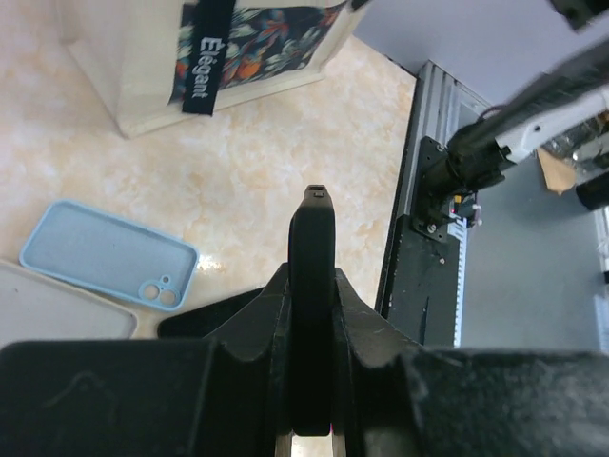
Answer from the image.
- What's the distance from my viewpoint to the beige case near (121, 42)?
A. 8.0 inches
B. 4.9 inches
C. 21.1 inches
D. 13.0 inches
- D.
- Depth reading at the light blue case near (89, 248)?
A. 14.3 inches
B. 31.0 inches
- A.
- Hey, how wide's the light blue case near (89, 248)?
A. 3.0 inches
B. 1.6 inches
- A.
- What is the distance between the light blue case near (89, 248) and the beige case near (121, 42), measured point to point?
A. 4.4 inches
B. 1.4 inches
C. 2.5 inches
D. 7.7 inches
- D.
